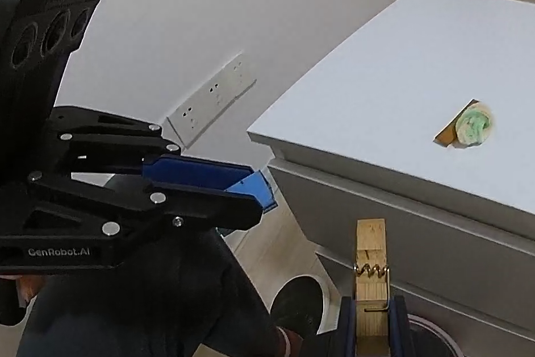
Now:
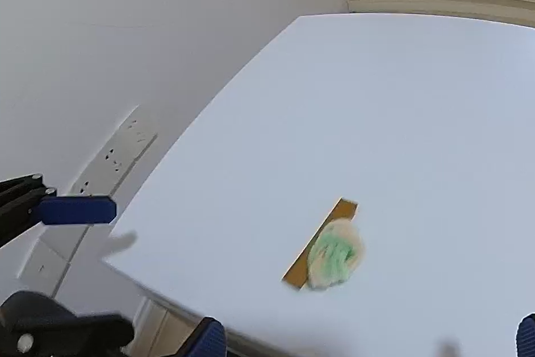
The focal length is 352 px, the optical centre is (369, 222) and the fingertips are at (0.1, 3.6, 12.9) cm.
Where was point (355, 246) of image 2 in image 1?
[489, 119]
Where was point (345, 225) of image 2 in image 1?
[482, 106]
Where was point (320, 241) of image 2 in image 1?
[465, 115]
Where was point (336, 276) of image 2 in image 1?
[476, 138]
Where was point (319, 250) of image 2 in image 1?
[464, 119]
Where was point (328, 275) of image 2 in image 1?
[471, 136]
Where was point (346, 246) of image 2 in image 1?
[484, 118]
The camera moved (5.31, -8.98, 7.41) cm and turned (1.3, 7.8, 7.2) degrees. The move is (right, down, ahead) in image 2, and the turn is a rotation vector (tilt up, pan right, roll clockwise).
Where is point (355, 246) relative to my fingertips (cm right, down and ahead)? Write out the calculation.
Match in image 1: (489, 119)
Lens distortion: too large to triangulate
Estimated depth ≈ 17.5 cm
Right of the camera = (x - centre x) × depth / focal length = (355 - 369) × 17.5 / 352 = -0.7 cm
Down from the camera = (y - centre y) × depth / focal length = (246 - 222) × 17.5 / 352 = 1.2 cm
From the fingertips = (right, down, depth) - fingertips = (-0.7, 1.2, 17.5) - (0.1, 3.6, 12.9) = (-0.8, -2.4, 4.6) cm
Between the fingers? no
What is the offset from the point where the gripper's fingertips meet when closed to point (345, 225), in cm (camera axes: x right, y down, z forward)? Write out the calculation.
Match in image 1: (482, 106)
Lens distortion: too large to triangulate
Estimated depth ≈ 17.7 cm
Right of the camera = (x - centre x) × depth / focal length = (345 - 369) × 17.7 / 352 = -1.2 cm
Down from the camera = (y - centre y) × depth / focal length = (225 - 222) × 17.7 / 352 = 0.2 cm
From the fingertips = (right, down, depth) - fingertips = (-1.2, 0.2, 17.7) - (0.1, 3.6, 12.9) = (-1.3, -3.4, 4.8) cm
Between the fingers? no
